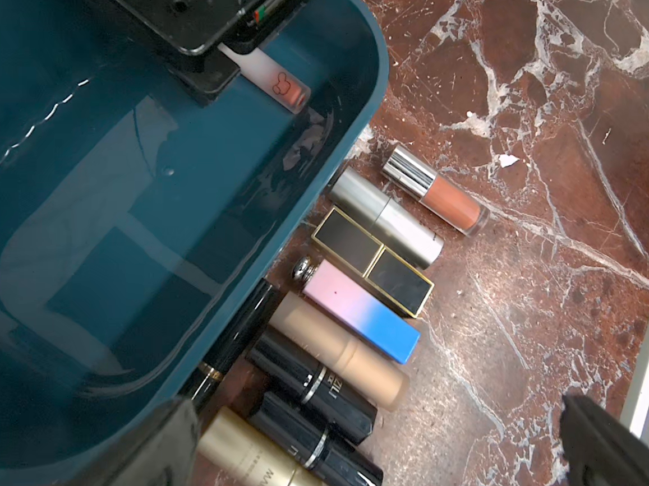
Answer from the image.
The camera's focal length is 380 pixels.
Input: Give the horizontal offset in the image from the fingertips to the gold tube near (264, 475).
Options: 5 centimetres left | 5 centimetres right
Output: 5 centimetres left
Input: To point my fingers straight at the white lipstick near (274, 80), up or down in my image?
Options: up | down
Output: up
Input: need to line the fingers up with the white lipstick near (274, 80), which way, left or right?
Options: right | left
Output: left
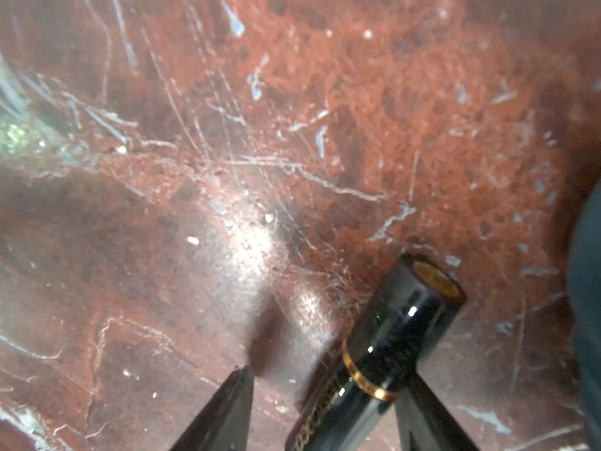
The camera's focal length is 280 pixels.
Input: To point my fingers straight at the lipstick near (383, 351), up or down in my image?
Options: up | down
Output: up
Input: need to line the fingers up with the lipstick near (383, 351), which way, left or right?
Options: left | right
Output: right
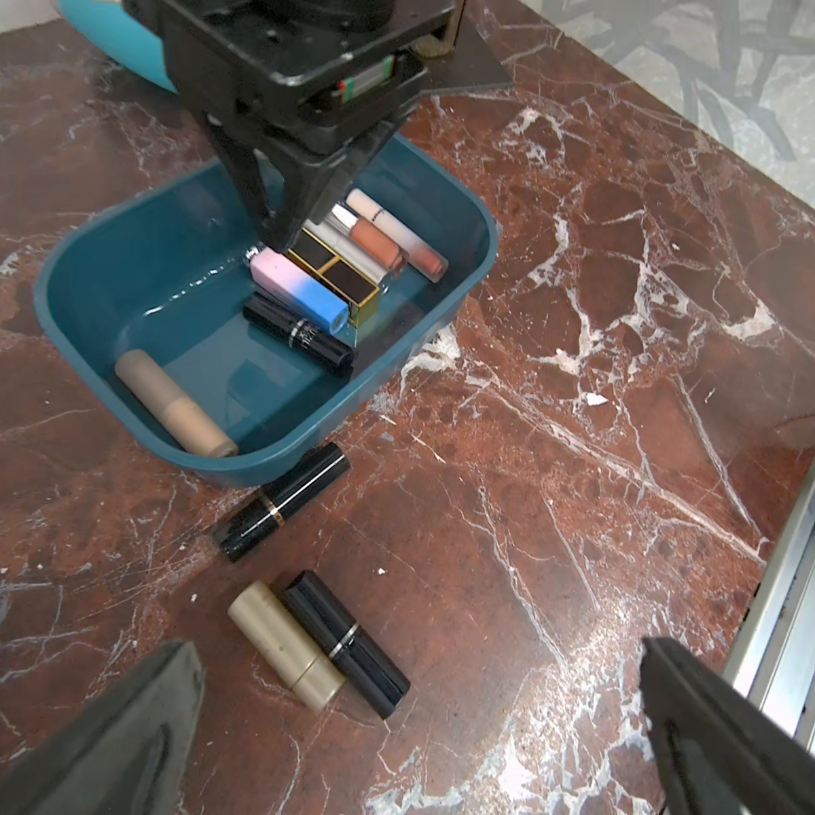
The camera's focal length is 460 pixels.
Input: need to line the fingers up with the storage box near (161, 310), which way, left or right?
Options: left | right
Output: left
